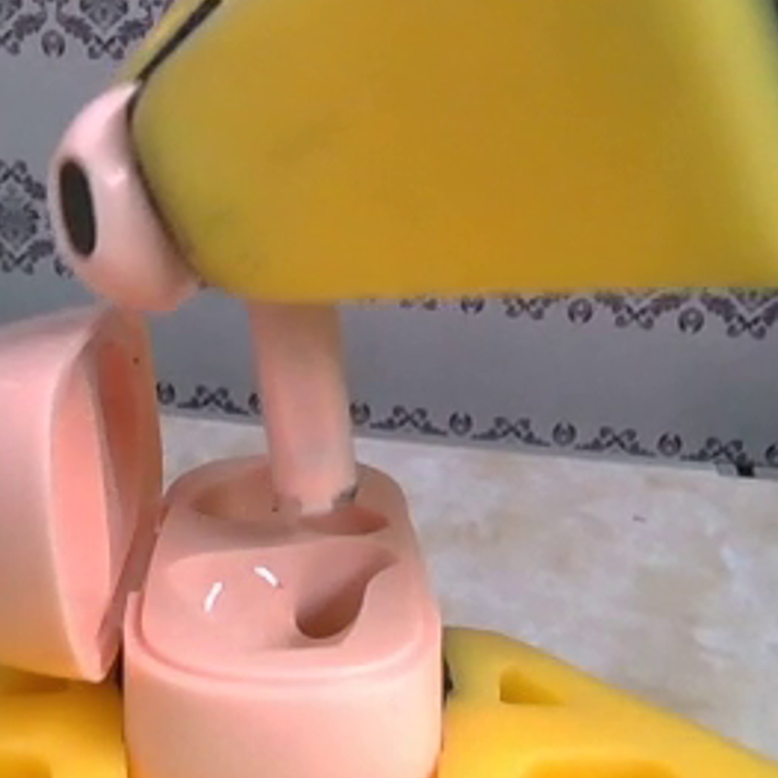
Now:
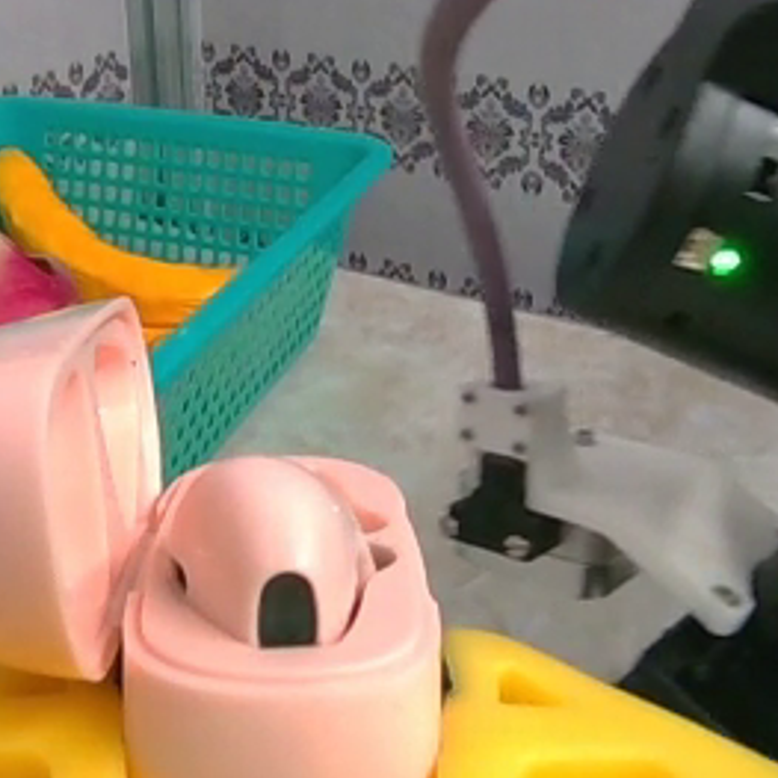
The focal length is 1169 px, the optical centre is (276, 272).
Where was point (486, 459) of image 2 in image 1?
hidden
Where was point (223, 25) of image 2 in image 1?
out of view
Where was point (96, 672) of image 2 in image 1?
on the gripper
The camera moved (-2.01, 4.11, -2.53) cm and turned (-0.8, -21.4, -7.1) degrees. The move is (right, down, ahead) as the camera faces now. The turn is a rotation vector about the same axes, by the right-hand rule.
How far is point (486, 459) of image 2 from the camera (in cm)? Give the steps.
Same point in image 1: hidden, so can't triangulate
Depth by eye ~ 27.8 cm
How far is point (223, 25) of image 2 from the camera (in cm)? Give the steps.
Same point in image 1: out of view, so can't triangulate
Depth by eye ~ 79.6 cm
